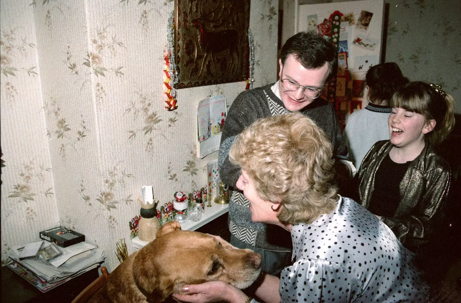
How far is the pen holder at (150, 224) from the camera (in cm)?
190.7
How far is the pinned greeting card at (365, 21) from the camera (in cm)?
333.2
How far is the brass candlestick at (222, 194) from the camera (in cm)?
253.3
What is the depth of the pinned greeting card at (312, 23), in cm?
371.5
